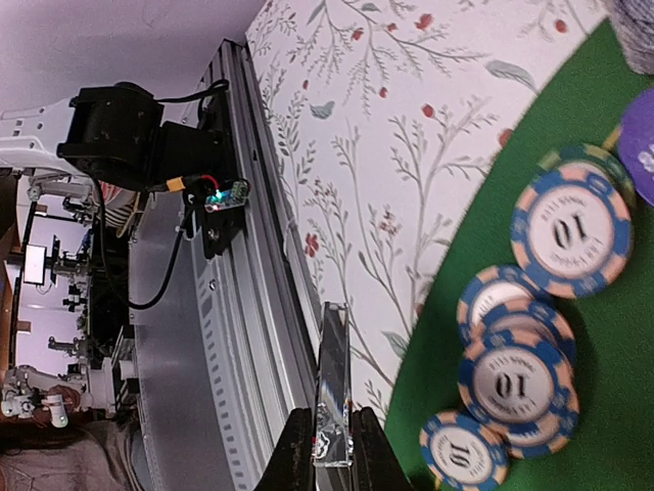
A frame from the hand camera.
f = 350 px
Give the range difference of the surface at [79, 282] relative to the surface at [542, 126].

By about 2.395 m.

What's the distance from my viewpoint to the flowered table near [408, 124]?

The camera is 0.167 m from the flowered table near [408, 124].

distance from camera to the surface at [30, 310]?

About 2.598 m.

From where this photo was taken, how far away is the surface at [50, 273]?

Around 2.554 m.

Tell me if the surface at [249, 98] is beyond 0.6 m from the camera. (Y/N)

N

